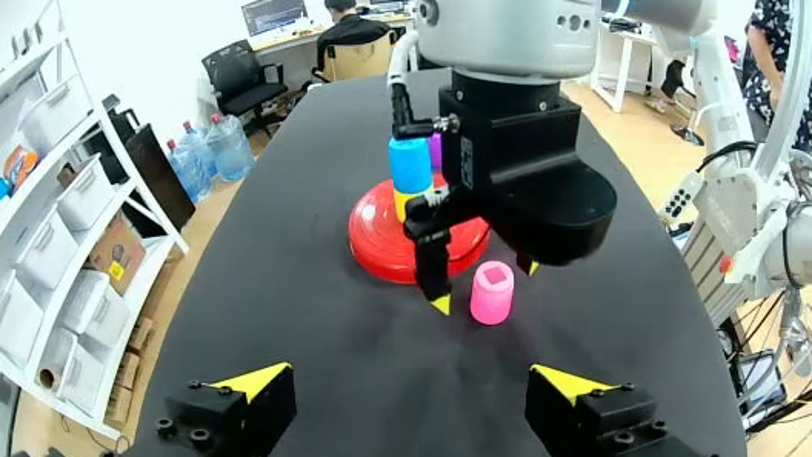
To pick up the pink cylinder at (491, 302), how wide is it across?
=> 35 millimetres
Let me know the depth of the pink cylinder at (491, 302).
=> 281 millimetres
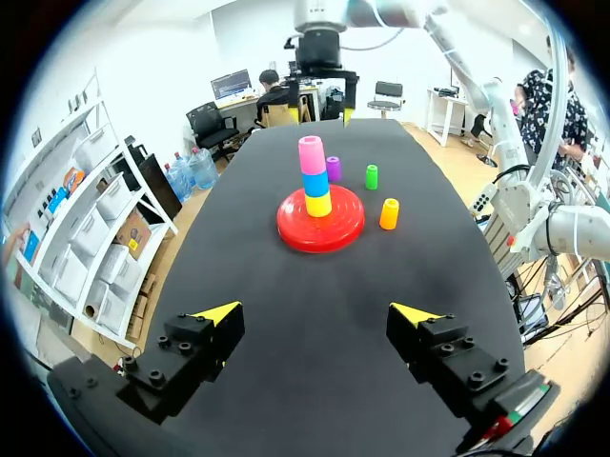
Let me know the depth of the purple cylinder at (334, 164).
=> 455 millimetres
